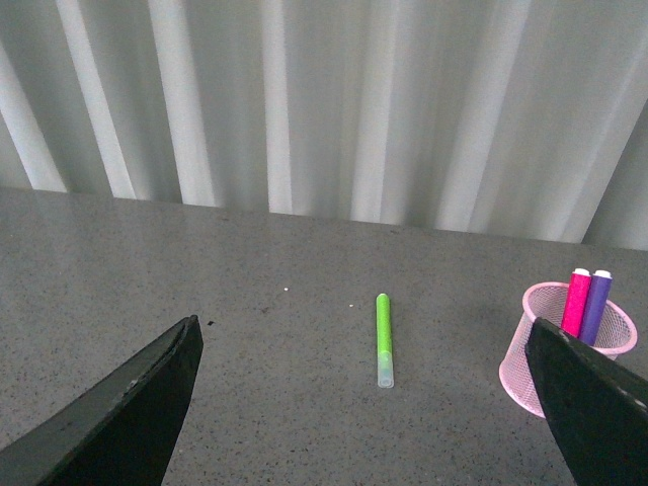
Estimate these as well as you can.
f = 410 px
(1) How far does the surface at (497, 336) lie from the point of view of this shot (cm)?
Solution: 46.4
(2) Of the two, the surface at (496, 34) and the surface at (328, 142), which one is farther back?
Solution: surface at (328, 142)
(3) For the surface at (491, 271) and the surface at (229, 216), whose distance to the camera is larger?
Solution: surface at (229, 216)
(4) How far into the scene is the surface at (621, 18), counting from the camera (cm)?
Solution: 50.2
